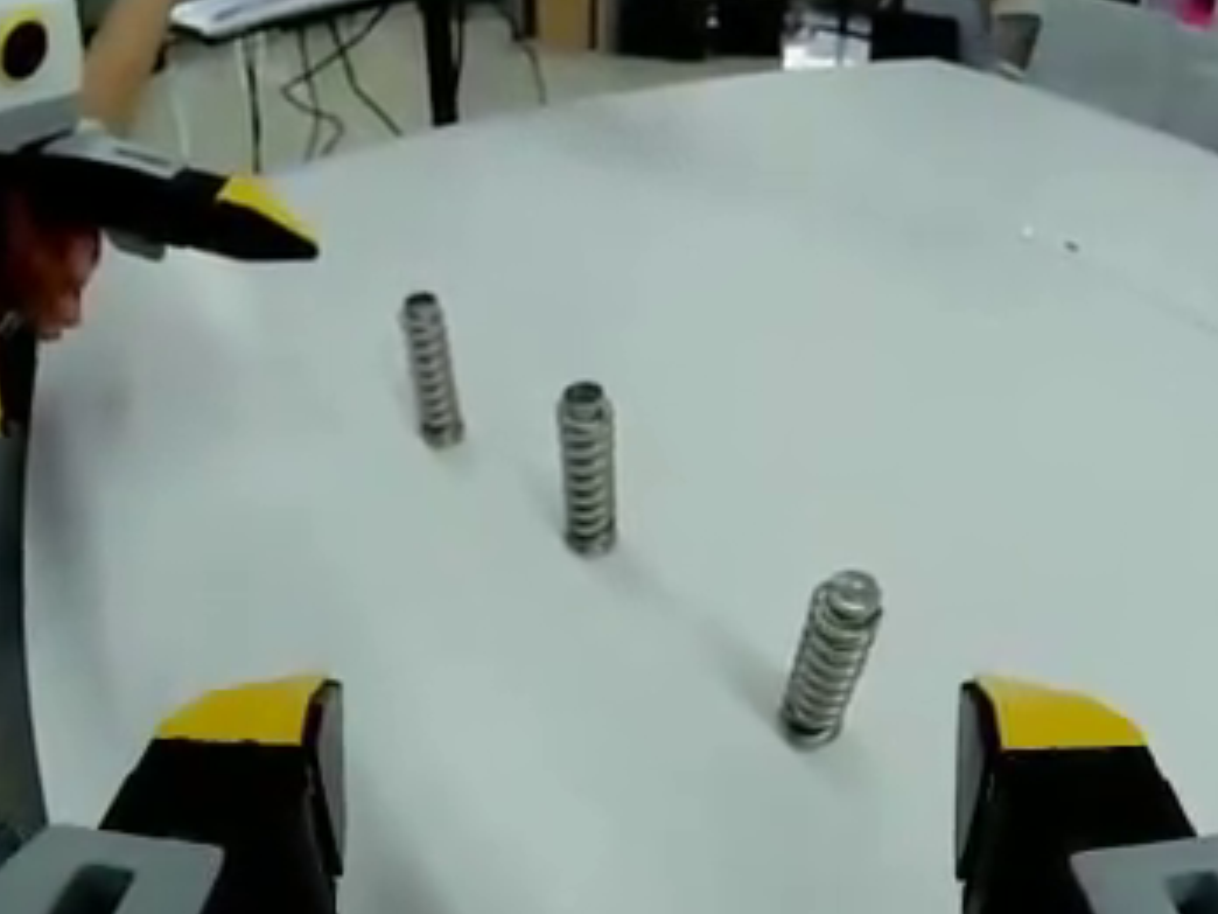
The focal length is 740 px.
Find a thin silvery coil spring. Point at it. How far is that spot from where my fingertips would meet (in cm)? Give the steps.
Where the fingertips would meet: at (642, 710), depth ≈ 12.5 cm
Thin silvery coil spring: at (421, 313), depth ≈ 25.6 cm
Forward = object depth - fingertip depth = 25.6 - 12.5 = 13.1 cm
Right of the fingertips ≈ -7.4 cm
Down from the fingertips ≈ -8.2 cm
Straight-line distance = sqrt(forward^2 + right^2 + down^2) = sqrt(13.1^2 + (-7.4)^2 + (-8.2)^2) = 17.1 cm
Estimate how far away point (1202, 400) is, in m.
0.285
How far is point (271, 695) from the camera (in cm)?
9.2
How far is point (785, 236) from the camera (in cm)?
44.0
